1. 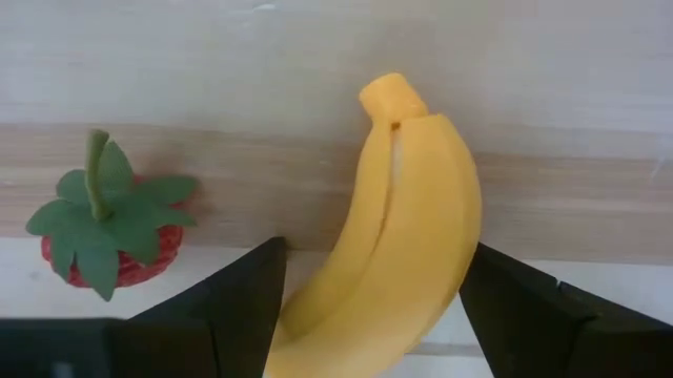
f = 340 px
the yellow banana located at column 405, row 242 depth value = 7.6 centimetres.
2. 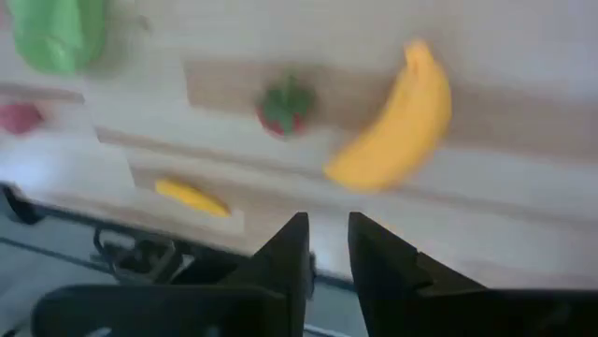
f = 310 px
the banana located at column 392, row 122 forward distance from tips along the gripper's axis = 6.9 centimetres.
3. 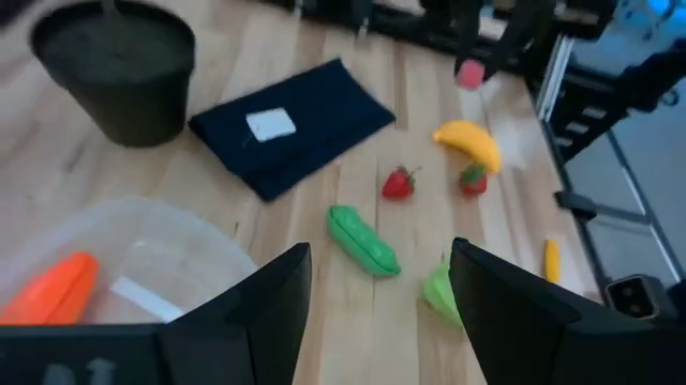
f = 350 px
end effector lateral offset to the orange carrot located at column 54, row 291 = Left 20.7 centimetres.
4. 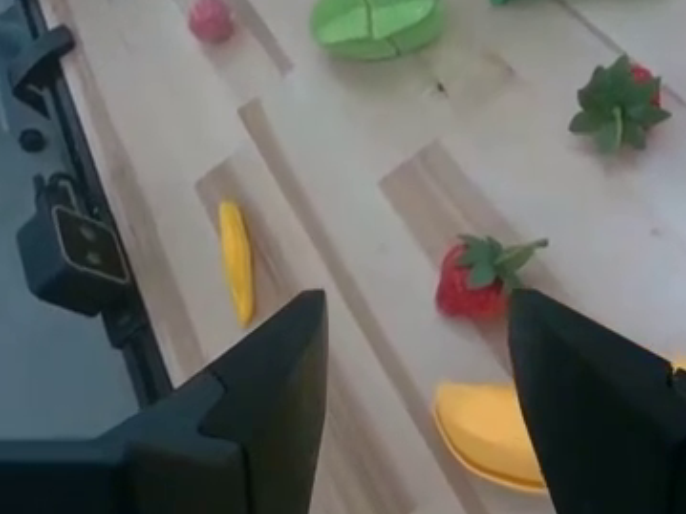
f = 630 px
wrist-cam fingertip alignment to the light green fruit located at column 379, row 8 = Left 0.3 centimetres; up 3.8 centimetres.
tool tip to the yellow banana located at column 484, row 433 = 13.3 centimetres.
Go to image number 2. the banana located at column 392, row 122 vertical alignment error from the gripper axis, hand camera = Up 2.2 centimetres.
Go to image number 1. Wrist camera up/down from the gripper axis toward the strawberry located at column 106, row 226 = Up.
